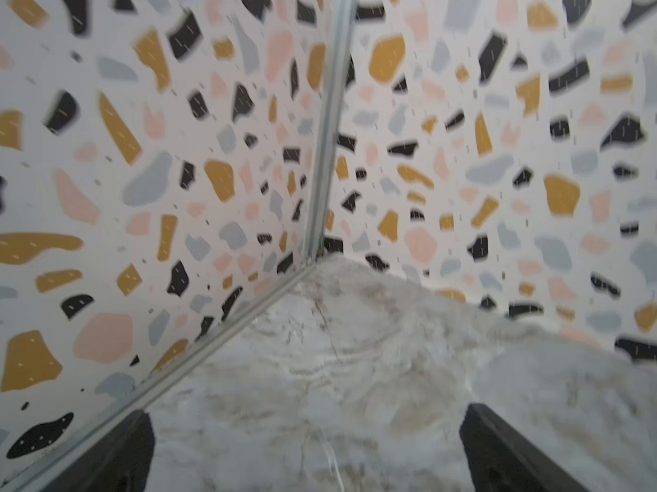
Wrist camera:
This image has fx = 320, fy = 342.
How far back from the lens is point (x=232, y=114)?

378 millimetres.

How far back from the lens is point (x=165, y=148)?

308 millimetres.

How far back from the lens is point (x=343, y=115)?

567 millimetres.

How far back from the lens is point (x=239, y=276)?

471 millimetres.

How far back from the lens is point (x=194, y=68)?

317 millimetres.

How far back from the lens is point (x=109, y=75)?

247 millimetres.

